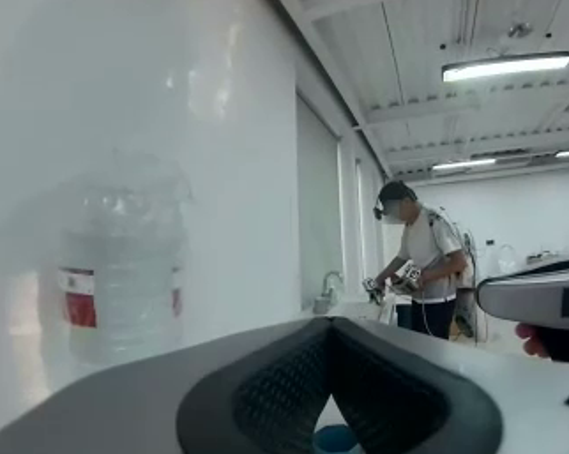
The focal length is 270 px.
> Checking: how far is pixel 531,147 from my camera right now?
about 11 ft
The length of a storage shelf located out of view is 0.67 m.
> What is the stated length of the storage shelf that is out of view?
The stated length of the storage shelf is 0.67 m.
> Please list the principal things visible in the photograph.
Gripper, large clear bottle, person, faucet, ceiling lights, walls
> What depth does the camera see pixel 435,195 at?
about 16 ft
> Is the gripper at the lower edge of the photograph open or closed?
The gripper's fingers appear to meet at their tips, with a gap between them lower down.
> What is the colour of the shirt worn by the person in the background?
The shirt is white.
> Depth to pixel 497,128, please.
about 11 ft
